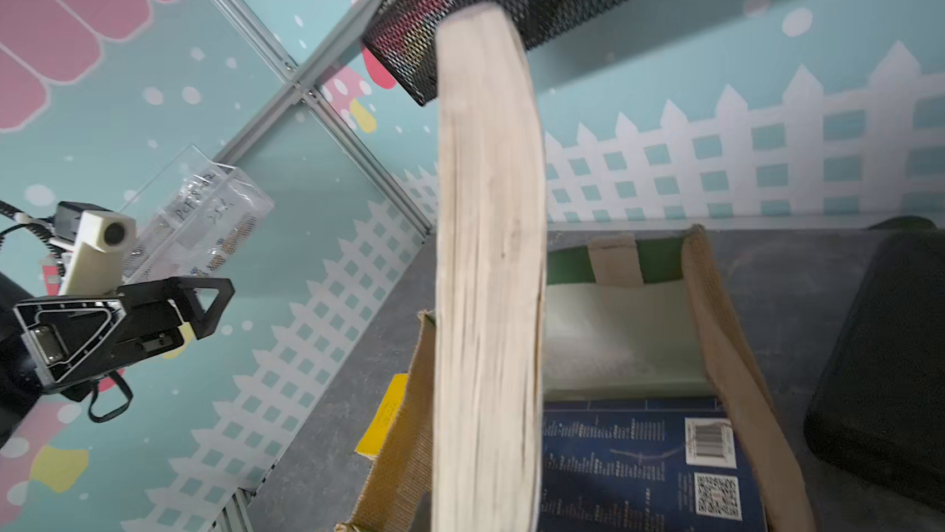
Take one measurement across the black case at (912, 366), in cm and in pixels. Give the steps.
True size ~ 19.2 cm
Edges: (912, 232), (912, 497)
Size in pixels = 497 - 232 = 265 px
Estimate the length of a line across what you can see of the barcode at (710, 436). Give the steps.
True size ~ 3.2 cm
Edges: (710, 418), (710, 466)
Size in pixels = 466 - 418 = 48 px
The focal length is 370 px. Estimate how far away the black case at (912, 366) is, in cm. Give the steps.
Distance = focal length * true size / size in pixels = 370 * 19.2 / 265 = 26.8 cm
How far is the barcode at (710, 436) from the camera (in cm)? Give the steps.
Distance = focal length * true size / size in pixels = 370 * 3.2 / 48 = 24.7 cm
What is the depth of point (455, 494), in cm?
6.0
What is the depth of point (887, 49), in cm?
31.4
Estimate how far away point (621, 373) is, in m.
0.33
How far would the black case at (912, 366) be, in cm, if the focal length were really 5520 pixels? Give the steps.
Distance = focal length * true size / size in pixels = 5520 * 19.2 / 265 = 399.9 cm
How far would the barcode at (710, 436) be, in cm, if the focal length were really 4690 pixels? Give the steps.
Distance = focal length * true size / size in pixels = 4690 * 3.2 / 48 = 312.7 cm
